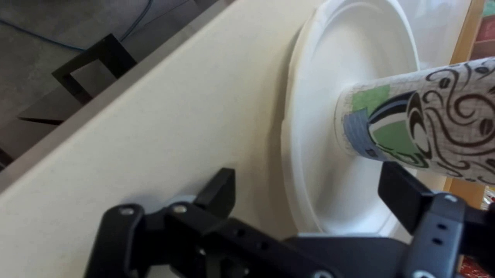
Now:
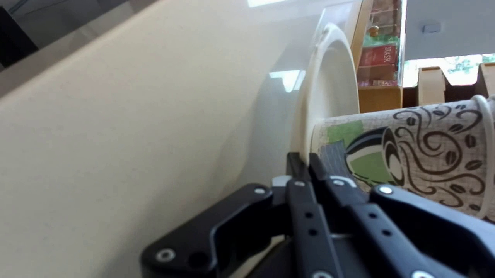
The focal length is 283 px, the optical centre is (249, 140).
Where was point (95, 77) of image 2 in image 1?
[159, 91]
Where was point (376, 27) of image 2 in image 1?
out of view
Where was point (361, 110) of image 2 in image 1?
hidden
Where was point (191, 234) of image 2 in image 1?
on the gripper
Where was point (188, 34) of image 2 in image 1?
[244, 40]
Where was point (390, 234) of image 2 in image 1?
on the gripper
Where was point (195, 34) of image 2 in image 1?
[252, 39]
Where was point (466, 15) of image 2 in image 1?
out of view
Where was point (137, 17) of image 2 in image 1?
[194, 33]
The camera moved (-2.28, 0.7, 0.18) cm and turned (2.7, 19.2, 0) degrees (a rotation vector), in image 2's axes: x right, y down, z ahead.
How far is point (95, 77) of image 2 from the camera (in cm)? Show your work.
Same point in image 1: (159, 91)
Lens distortion: small
With the camera's turn undone = (159, 91) rotated by (-2.7, -19.2, 0) degrees = (38, 97)
Disparity in x = 38 − 95 = -57 px
Pixels from centre = 38 − 249 = -211 px
Depth = (focal length × move right − pixels from centre × move ahead) ÷ disparity = (283 × (-2.28) − (-211) × 0.18) ÷ (-57) = (-645.24 − (-37.98)) ÷ (-57) = -607.26 ÷ (-57) = 10.7 cm
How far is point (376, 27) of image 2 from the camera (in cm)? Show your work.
Same point in image 1: out of view, so can't triangulate
Depth by eye ≈ 58.7 cm
